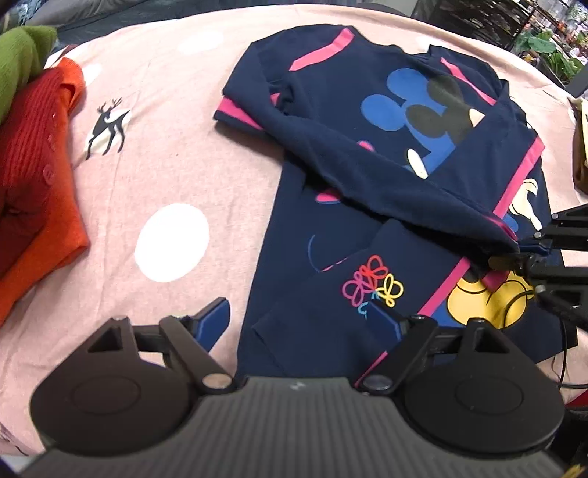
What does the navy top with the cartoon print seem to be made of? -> Soft fabric
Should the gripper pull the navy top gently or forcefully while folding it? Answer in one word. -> Gently
in the picture how much farther away pixel [147, 31] is than the navy sweatshirt near [404, 147] -> Along the optical axis, pixel [147, 31] is offset behind the navy sweatshirt near [404, 147] by 2.1 inches.
Quick one: depth of pixel [176, 50]? -> The estimated depth of pixel [176, 50] from the camera is 11.5 inches.
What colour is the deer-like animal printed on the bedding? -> The deer-like animal is black.
In this picture, how far from the camera is the pink bedspread near [147, 166]? -> In this image, the depth of the pink bedspread near [147, 166] is roughly 9.2 inches.
how much further is pixel [287, 12] than pixel [377, 99] from the cam -> Behind pixel [377, 99], at a greater camera distance, sits pixel [287, 12], by 2.7 inches.
